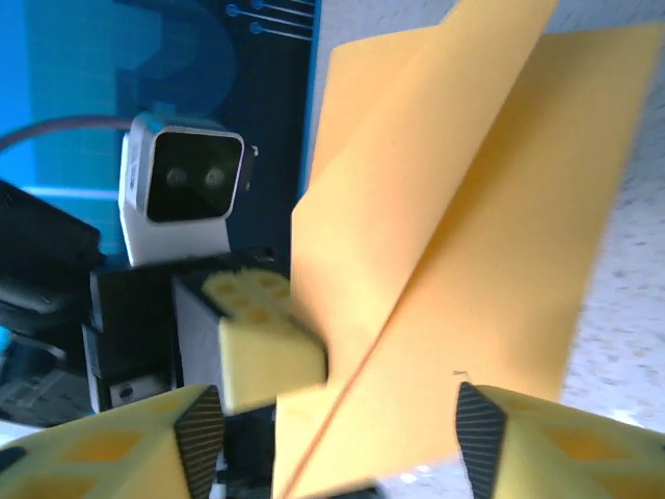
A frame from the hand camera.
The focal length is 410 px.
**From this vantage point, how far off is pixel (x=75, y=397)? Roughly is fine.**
25 centimeters

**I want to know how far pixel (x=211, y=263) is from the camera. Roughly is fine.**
19 centimeters

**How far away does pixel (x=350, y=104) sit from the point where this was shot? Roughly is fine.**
13 centimeters

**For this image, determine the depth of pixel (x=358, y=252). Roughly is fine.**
13 centimeters

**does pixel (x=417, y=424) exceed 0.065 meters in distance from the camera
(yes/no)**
yes

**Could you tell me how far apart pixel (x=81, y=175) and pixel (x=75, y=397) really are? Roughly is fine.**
48 centimeters

